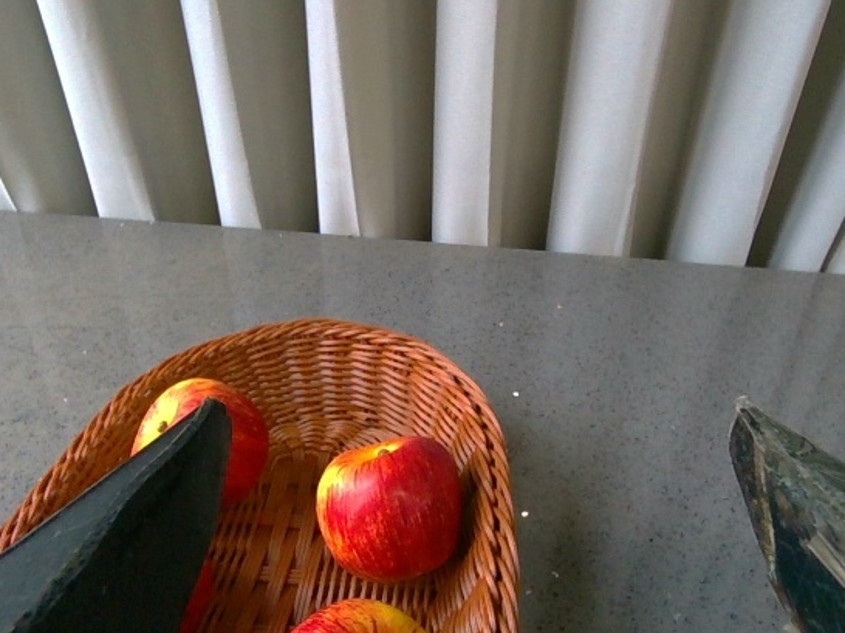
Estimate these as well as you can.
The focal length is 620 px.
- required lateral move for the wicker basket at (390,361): left
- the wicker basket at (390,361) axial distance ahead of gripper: 25.9 centimeters
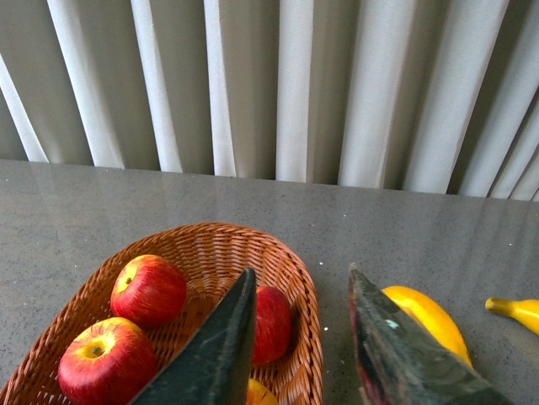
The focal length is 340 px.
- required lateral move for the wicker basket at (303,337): right
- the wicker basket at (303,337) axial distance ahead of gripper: 11.7 centimeters
